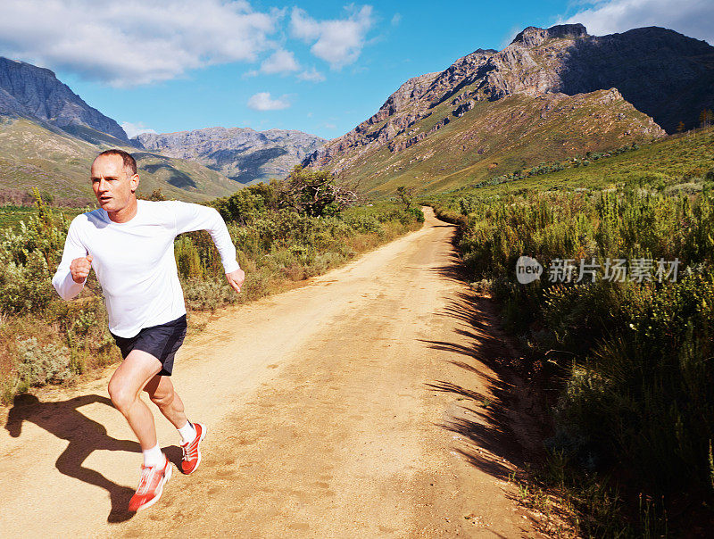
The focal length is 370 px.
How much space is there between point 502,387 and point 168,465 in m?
3.85

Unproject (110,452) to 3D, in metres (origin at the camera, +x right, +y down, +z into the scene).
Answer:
(-2.13, 1.58, 3.18)

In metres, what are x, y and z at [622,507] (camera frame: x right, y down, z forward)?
(1.84, 1.65, 2.56)

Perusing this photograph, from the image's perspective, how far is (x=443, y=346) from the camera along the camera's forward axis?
5898 mm

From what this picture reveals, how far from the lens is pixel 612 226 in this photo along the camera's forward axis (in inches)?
231

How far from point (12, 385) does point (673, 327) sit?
6.74m

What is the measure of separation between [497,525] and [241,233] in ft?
39.4

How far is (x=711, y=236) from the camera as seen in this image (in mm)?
4023

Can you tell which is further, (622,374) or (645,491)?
(622,374)

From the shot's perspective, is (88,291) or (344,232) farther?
(344,232)

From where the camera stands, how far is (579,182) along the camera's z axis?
45719mm

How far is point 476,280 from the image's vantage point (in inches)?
425

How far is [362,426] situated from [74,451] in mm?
2533

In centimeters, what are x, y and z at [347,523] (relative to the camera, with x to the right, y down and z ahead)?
(-6, 166, 241)

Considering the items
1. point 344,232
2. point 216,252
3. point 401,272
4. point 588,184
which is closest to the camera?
point 216,252

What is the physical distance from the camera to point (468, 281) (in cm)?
1109

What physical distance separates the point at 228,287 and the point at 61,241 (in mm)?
3537

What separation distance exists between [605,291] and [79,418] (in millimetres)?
5924

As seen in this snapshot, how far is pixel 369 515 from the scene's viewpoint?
2482 mm

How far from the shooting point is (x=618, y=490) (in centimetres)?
253

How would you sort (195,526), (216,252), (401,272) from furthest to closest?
(401,272) > (216,252) > (195,526)

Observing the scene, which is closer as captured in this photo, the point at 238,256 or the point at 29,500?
the point at 29,500

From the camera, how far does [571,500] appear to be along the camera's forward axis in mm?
2676
